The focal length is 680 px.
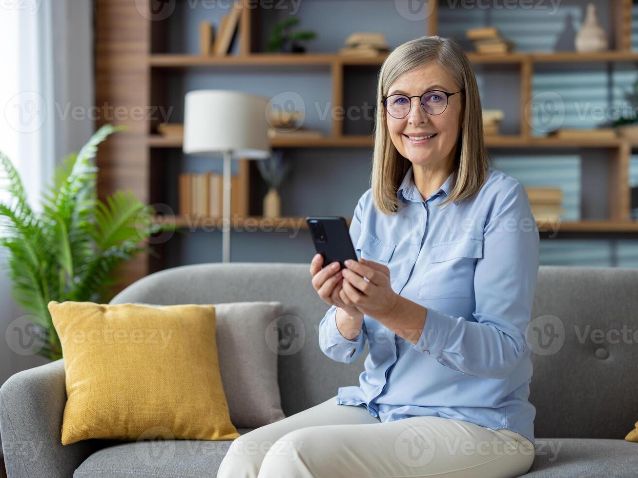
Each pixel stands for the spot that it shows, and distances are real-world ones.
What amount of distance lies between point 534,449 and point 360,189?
2.59 metres

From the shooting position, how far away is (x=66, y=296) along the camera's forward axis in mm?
2959

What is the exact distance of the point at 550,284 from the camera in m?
1.98

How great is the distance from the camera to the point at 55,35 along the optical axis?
343 cm

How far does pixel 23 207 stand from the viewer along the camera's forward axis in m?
2.76

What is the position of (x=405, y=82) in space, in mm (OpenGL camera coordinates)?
(189, 341, -1478)

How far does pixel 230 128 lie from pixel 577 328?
1.92 metres

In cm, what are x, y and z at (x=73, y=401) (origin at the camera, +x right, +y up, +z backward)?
(-61, -40, -168)

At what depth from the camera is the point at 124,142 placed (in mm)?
3767

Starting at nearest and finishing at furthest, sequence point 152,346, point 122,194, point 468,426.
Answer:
point 468,426, point 152,346, point 122,194

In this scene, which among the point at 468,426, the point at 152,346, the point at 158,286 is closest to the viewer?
the point at 468,426

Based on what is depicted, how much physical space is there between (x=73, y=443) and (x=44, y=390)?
0.51ft

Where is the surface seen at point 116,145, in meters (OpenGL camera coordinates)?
(-1.13, 0.52, -3.77)

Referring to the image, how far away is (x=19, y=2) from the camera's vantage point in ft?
10.4

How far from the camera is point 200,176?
376 centimetres

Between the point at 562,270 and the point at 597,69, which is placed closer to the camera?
the point at 562,270

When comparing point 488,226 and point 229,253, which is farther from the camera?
point 229,253

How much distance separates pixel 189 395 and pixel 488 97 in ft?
8.98

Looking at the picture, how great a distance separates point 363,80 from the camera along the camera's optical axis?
389 centimetres

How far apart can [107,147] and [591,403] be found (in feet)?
9.46

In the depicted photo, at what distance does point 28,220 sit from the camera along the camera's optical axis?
3.04m

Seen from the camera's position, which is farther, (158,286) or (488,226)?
(158,286)

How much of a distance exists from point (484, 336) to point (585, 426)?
0.86m
